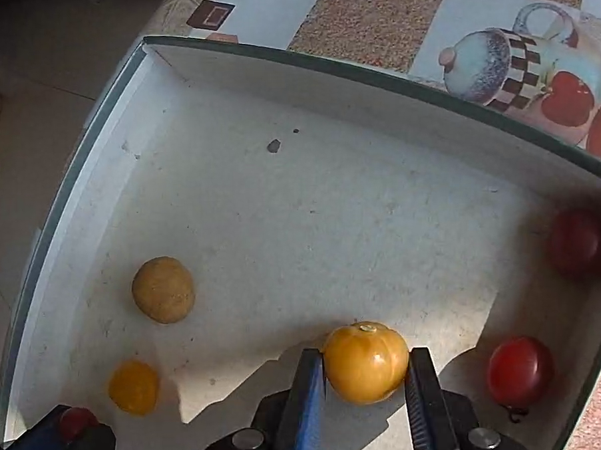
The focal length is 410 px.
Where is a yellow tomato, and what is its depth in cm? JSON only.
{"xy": [367, 358], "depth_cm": 11.0}
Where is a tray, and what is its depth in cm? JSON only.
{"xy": [319, 197], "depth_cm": 15.0}
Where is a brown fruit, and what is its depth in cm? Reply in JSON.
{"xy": [164, 289], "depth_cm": 13.5}
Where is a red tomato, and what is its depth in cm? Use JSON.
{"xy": [522, 364], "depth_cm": 10.8}
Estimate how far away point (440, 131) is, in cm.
12.9
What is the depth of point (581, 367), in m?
0.097
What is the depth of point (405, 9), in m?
0.164
